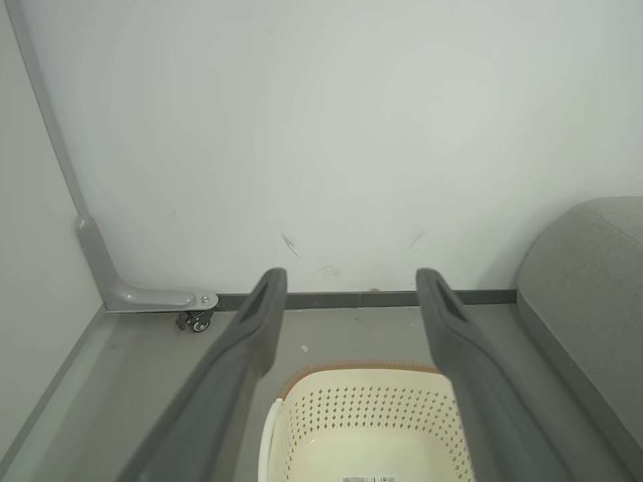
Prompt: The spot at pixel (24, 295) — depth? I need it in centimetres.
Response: 42.0 centimetres

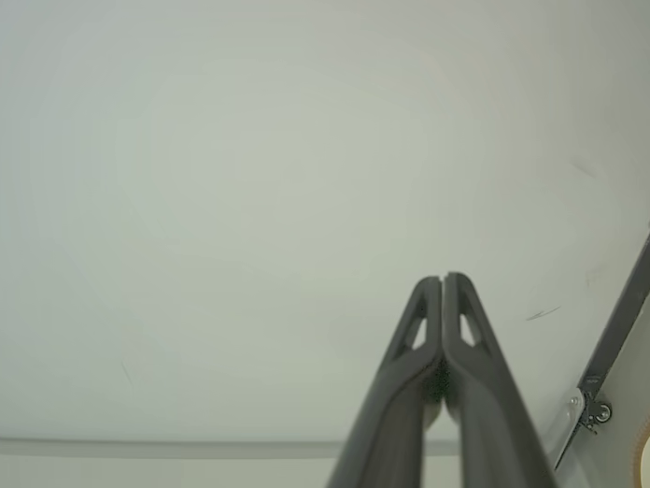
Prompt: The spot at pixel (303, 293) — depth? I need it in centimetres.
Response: 66.1 centimetres

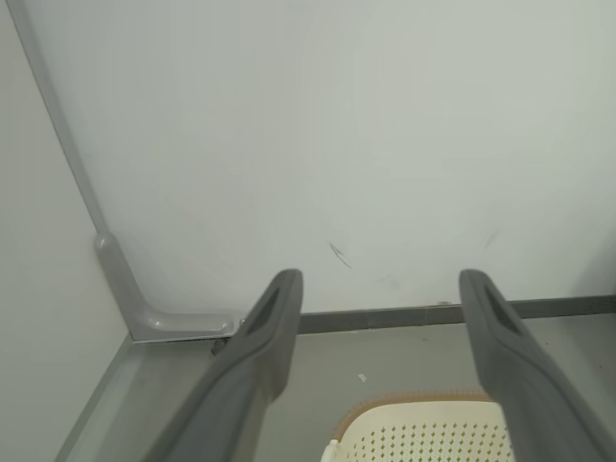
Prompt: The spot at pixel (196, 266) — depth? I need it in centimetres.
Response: 64.0 centimetres

